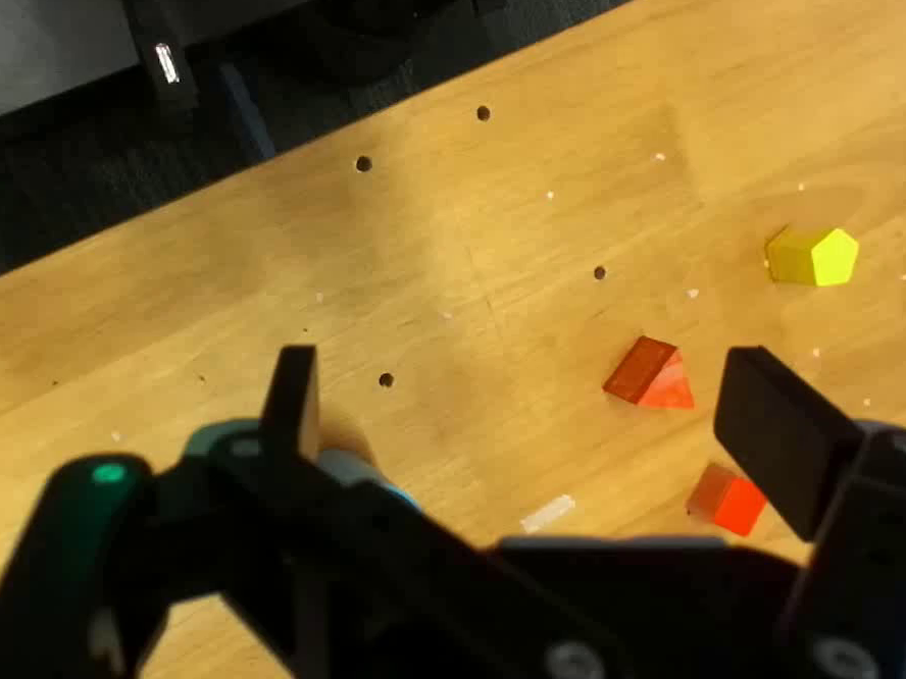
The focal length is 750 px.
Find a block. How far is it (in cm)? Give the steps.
Location: (812, 254)
Edges: (811, 284), (813, 230)
Span in pixels = sqrt((813 - 811)**2 + (284 - 230)**2) = 54 px
Actual span ~ 3.7 cm
Distance from the camera = focal length * actual span / span in pixels = 750 * 3.7 / 54 = 51.4 cm
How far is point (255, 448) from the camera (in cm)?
11.4
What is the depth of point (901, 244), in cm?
57.1
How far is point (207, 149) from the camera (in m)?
1.133
